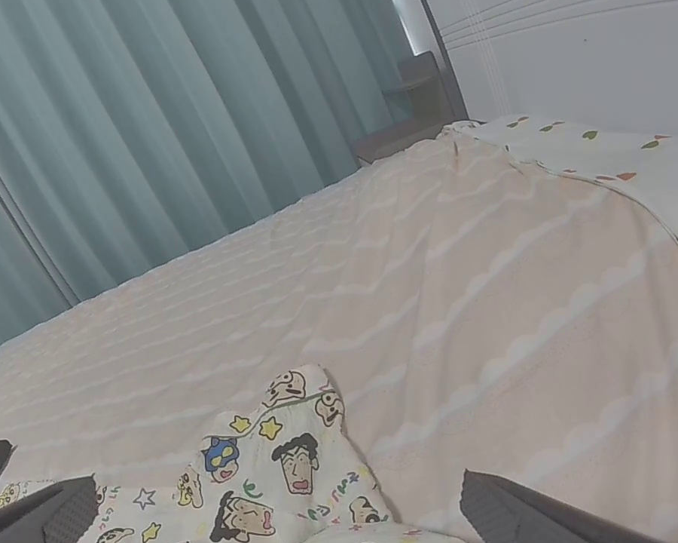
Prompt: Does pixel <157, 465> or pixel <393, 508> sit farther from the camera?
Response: pixel <157, 465>

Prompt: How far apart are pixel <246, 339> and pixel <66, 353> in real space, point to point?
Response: 62.9cm

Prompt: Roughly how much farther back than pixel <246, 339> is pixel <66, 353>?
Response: 26.9cm

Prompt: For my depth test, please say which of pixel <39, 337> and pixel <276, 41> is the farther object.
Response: pixel <276, 41>

